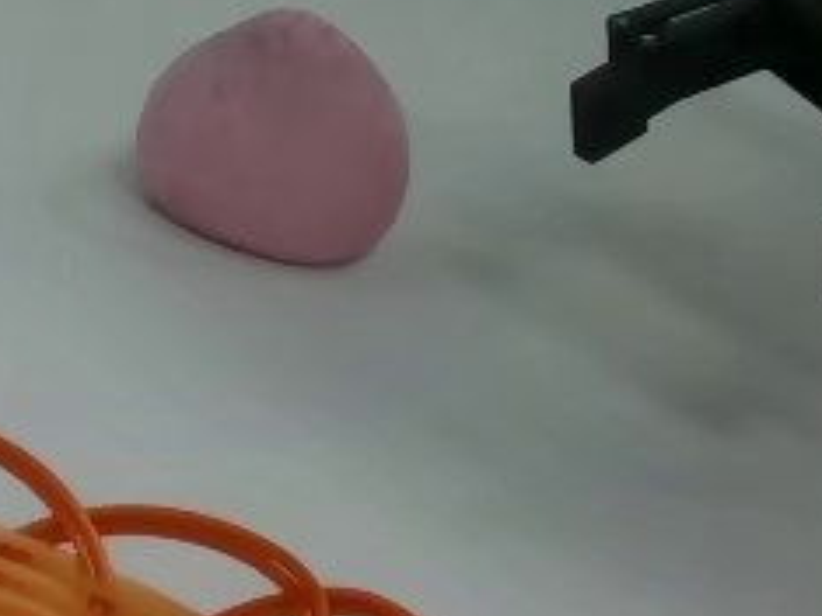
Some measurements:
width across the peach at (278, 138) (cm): 6.3
